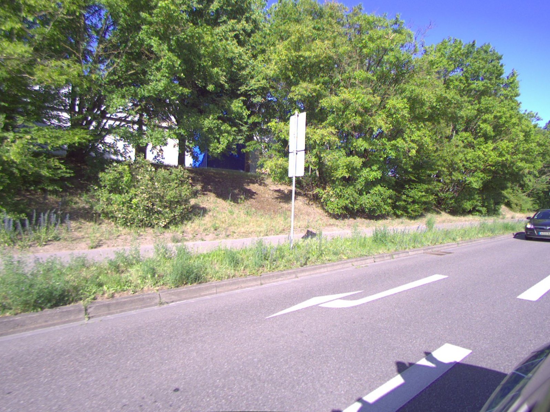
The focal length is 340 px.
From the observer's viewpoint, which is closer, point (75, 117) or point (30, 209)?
point (30, 209)

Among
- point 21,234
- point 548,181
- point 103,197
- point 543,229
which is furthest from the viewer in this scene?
point 548,181

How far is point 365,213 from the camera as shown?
2020 centimetres

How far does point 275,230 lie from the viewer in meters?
12.6

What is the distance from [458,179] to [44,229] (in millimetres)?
28540

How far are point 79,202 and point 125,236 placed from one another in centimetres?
242

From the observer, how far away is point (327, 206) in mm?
16860

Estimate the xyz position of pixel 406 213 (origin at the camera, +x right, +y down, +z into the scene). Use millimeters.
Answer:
(8036, 431, 21727)

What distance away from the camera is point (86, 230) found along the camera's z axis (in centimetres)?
881

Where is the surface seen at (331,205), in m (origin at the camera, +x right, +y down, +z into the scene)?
(2.71, -0.01, 16.89)

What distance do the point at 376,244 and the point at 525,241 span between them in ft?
29.2

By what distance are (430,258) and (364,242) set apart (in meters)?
1.79

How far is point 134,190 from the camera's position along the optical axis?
32.3 feet

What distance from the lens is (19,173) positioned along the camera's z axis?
780 cm

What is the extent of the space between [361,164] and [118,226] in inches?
456

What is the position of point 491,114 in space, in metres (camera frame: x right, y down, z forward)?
(15.43, -6.32, 25.64)

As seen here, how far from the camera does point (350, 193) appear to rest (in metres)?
17.1

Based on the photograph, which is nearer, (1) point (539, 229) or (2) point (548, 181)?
(1) point (539, 229)

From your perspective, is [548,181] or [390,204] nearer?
[390,204]

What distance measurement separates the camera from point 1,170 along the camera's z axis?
743cm

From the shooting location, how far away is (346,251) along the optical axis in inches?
355

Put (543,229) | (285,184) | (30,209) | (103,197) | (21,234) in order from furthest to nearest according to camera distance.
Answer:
(285,184), (543,229), (103,197), (30,209), (21,234)

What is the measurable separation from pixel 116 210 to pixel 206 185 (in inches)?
241
